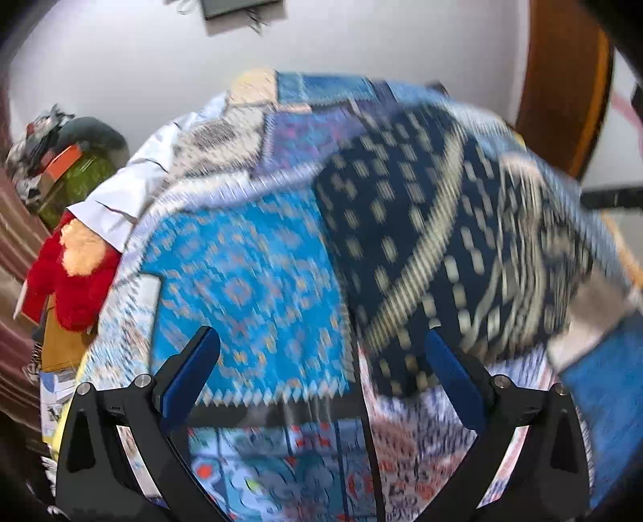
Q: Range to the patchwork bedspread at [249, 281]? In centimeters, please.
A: Looks like 28.4 cm.
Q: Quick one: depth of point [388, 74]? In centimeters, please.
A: The depth is 117.8 cm.
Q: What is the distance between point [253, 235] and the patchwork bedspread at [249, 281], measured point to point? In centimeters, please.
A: Roughly 6.6 cm in a straight line.
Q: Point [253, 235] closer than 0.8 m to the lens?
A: yes
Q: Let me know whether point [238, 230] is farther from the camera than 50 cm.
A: no
